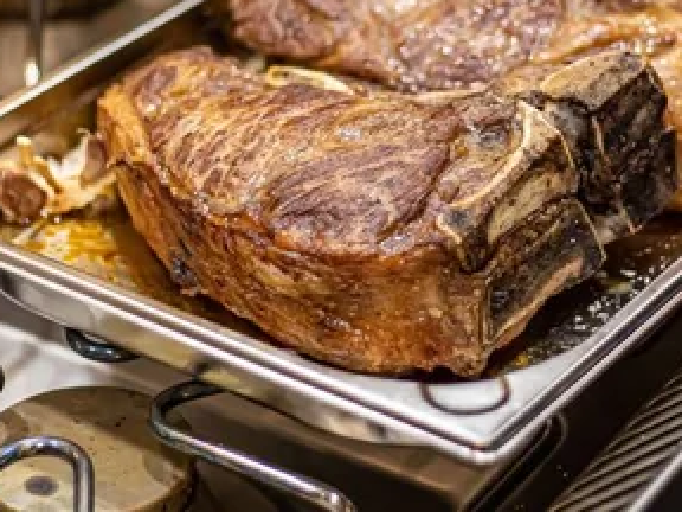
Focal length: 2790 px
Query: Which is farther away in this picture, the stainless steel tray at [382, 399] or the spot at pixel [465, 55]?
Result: My answer is the spot at pixel [465, 55].
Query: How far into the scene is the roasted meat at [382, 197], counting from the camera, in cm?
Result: That's 123.5 cm.
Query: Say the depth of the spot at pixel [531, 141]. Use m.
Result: 1.250 m or so.
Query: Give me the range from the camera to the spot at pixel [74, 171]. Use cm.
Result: That's 138.5 cm.
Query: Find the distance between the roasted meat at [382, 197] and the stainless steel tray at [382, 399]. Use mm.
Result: Just about 94 mm.
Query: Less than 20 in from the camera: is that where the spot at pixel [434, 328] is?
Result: no
